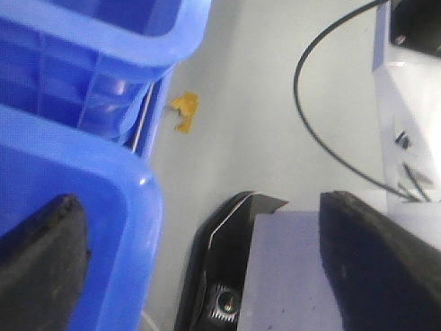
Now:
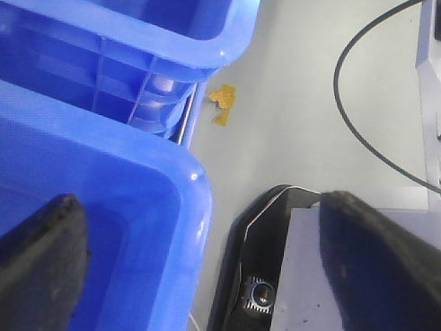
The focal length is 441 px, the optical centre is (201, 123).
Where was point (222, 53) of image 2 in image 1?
[172, 51]
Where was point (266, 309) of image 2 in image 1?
[231, 317]
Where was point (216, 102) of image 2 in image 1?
[178, 110]
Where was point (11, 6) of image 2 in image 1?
out of view
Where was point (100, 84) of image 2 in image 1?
[43, 85]
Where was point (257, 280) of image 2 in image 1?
[221, 288]
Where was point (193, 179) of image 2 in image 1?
[141, 184]
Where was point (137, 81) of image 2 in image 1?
[85, 82]
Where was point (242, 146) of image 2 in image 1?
[206, 153]
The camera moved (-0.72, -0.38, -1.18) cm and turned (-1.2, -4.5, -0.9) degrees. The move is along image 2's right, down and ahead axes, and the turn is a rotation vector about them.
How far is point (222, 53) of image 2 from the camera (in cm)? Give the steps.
In image 1: (172, 51)
Lens distortion: small
Without the rotation = (172, 51) rotated by (1.2, 4.5, 0.9) degrees = (208, 41)
Shift in x = 208 - 222 = -14 px
Pixels from centre = 208 - 201 = 7 px
Depth = (focal length * move right - pixels from centre * move ahead) / shift = (441 * (-0.72) - 7 * (-1.18)) / (-14) = (-317.52 - (-8.26)) / (-14) = -309.26 / (-14) = 22.1 cm
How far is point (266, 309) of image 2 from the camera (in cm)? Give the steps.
In image 1: (231, 317)
Lens distortion: small
Without the rotation = (231, 317) rotated by (1.2, 4.5, 0.9) degrees = (263, 308)
Shift in x = 263 - 266 = -3 px, too small to triangulate
Depth by eye: about 88.8 cm
